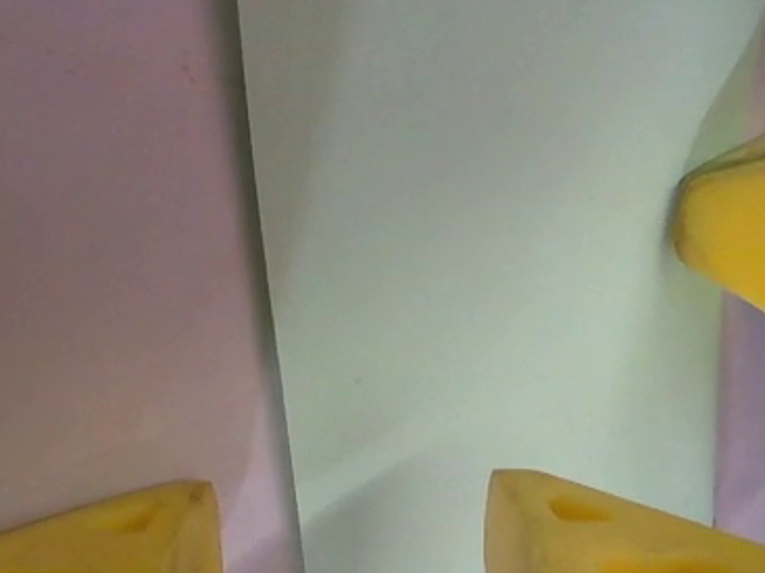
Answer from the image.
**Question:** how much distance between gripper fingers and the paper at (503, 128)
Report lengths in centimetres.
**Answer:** 5.1

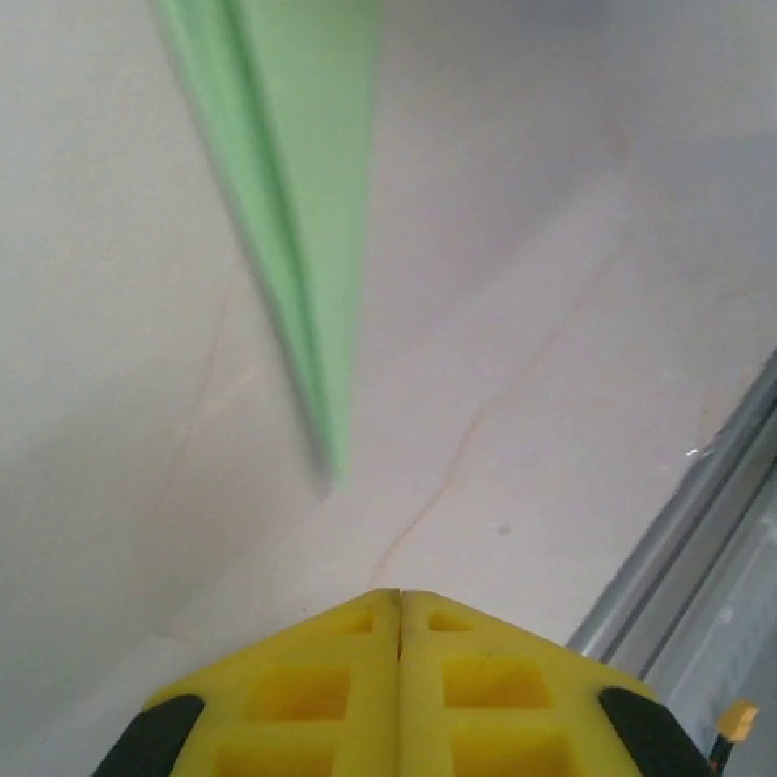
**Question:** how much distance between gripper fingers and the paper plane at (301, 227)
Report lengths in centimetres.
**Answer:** 6.4

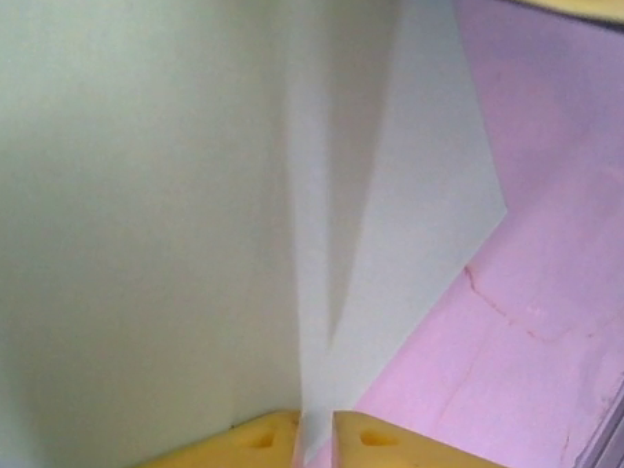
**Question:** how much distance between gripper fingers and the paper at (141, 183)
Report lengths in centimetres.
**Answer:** 5.4

